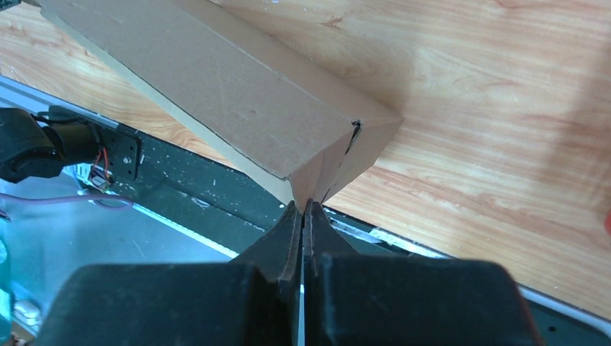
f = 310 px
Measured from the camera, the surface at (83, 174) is 0.54 m away.
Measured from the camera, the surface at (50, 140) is 0.41 m away.
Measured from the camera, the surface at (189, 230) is 0.47 m away.
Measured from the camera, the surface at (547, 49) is 0.27 m away.
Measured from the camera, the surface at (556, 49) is 0.27 m away.
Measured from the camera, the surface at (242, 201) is 0.43 m away.
